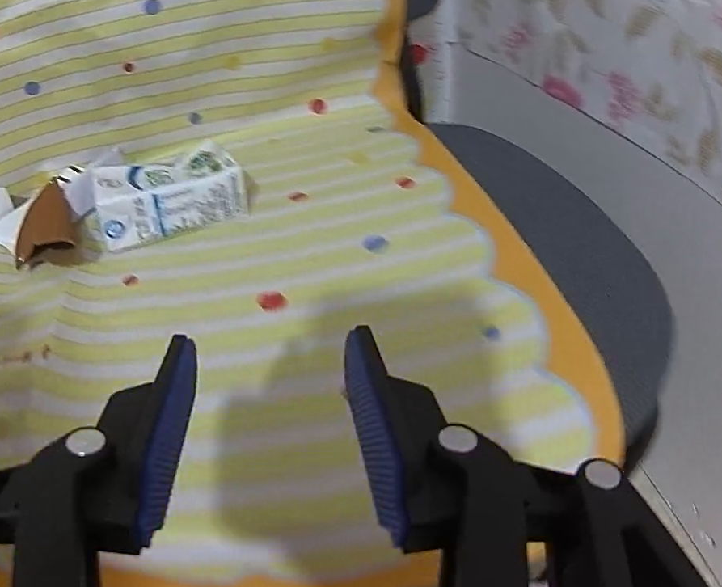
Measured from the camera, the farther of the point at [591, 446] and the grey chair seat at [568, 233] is the grey chair seat at [568, 233].
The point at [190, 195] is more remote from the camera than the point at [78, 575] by 11 inches.
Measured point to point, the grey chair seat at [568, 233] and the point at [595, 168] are 13 inches apart.
